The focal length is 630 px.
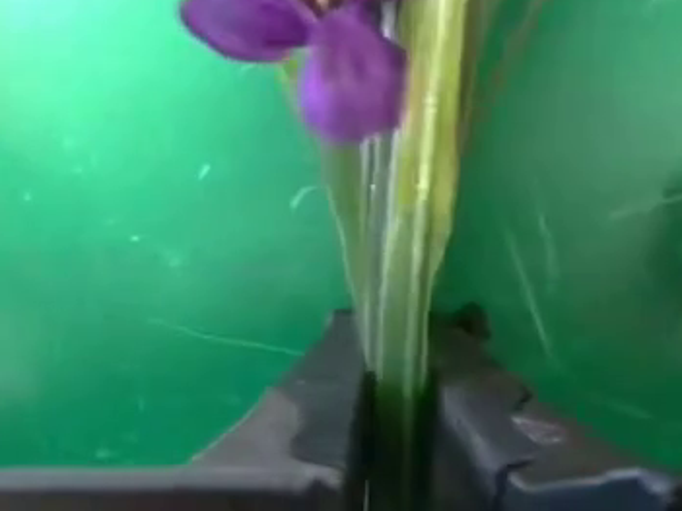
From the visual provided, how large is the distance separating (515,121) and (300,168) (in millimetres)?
37

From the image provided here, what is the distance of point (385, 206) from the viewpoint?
8.7cm

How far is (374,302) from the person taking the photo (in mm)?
89

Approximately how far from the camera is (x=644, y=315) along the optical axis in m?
0.10

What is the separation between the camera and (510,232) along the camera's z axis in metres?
0.10

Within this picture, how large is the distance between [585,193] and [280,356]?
5.8cm

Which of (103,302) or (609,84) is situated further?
(103,302)

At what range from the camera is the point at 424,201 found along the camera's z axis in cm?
8.5

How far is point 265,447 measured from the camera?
6.2cm

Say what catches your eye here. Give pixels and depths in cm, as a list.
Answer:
- purple spray (321, 18): 8.5 cm

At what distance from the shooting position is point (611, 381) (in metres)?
0.10

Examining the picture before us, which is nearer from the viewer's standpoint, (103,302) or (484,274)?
(484,274)

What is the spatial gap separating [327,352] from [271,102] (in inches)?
1.88

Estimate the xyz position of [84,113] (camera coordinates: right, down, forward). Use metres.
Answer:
(-0.051, -0.028, 0.122)

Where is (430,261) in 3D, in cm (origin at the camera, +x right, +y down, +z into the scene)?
(1.2, 0.1, 8.6)

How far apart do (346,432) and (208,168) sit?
6.5 centimetres

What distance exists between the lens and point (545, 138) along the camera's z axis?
0.10m

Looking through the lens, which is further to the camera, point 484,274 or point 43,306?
point 43,306
